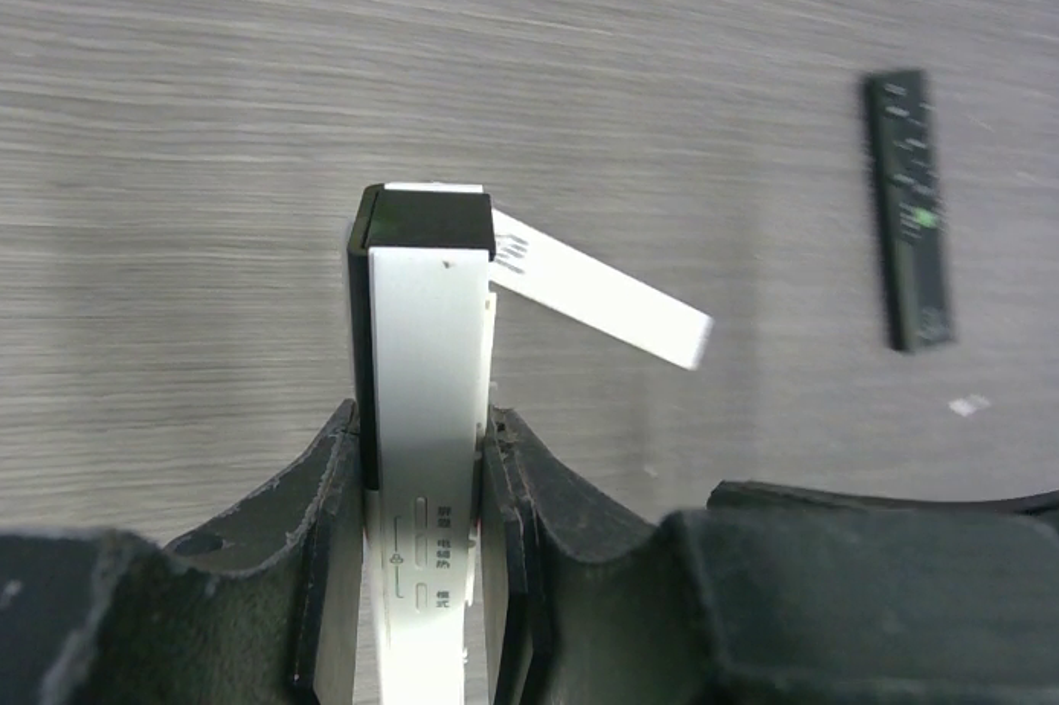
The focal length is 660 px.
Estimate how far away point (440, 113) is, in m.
0.277
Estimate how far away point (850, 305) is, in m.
0.358
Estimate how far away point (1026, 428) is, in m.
0.410
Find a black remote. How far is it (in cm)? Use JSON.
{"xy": [905, 182], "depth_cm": 35.1}
